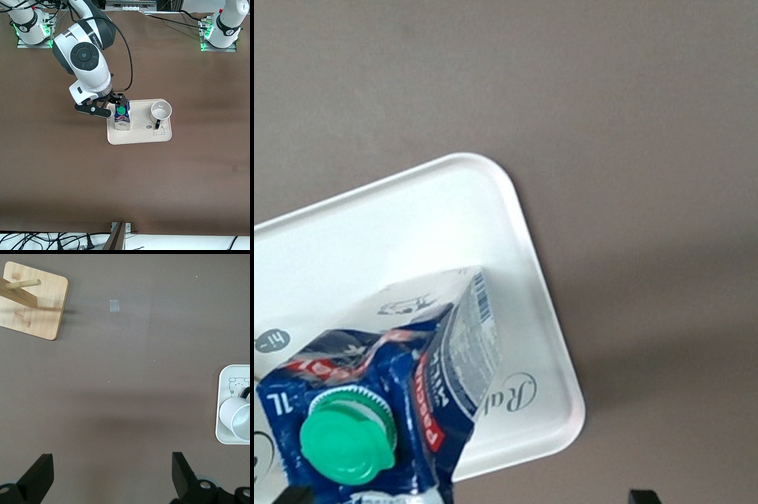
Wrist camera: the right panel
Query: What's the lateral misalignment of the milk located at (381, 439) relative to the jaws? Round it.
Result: 3cm left
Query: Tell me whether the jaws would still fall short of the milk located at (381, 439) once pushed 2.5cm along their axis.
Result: no
